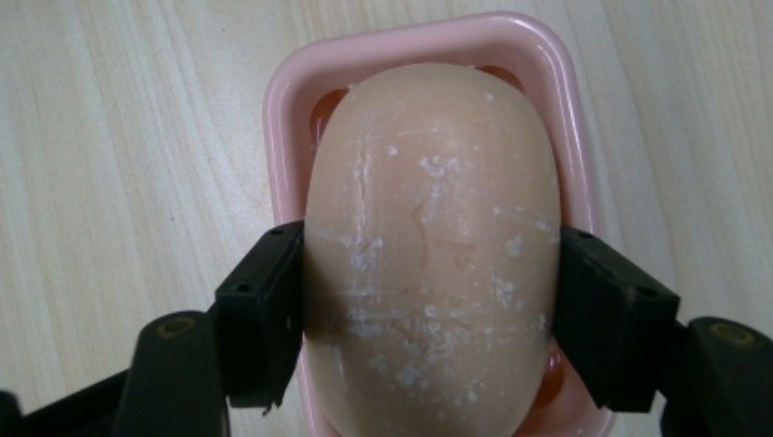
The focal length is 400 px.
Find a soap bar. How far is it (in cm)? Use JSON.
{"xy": [432, 210], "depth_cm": 7.3}
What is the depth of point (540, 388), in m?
0.108
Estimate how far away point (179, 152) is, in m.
0.145
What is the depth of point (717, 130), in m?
0.132
